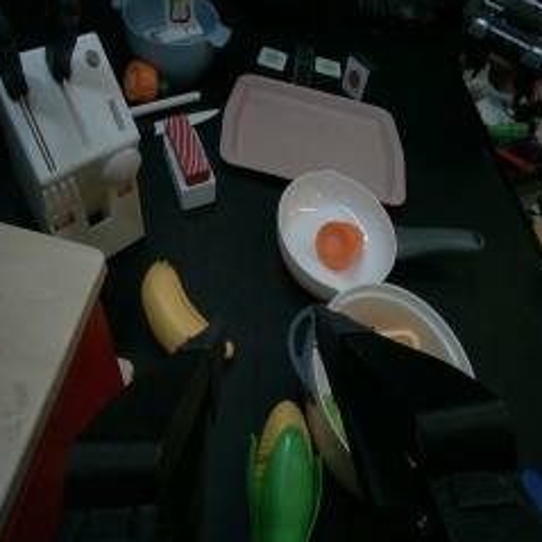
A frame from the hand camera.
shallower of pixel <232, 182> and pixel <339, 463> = pixel <339, 463>
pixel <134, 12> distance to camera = 403 mm
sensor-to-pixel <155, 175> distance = 350 mm
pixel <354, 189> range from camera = 348 mm
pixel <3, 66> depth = 181 mm
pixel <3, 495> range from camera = 124 mm
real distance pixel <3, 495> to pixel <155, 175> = 262 mm
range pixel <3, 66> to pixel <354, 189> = 278 mm
